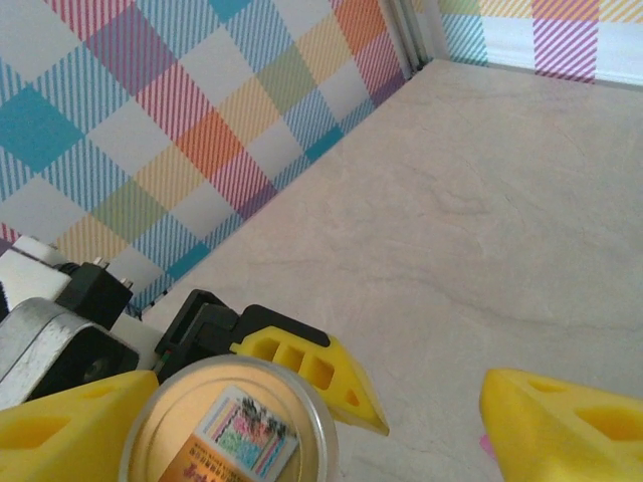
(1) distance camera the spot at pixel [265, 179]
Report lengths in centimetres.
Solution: 75.2 centimetres
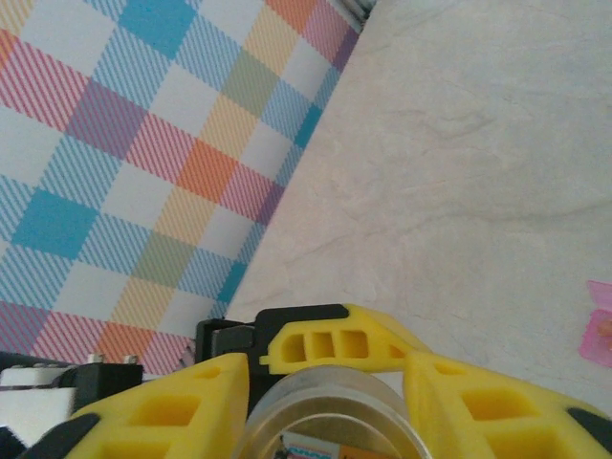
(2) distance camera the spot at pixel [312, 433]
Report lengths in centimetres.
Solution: 8.8 centimetres
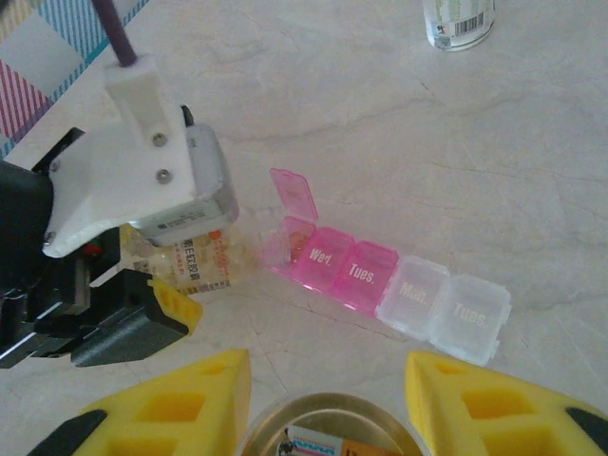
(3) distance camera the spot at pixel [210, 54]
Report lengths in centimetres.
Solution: 43.7 centimetres
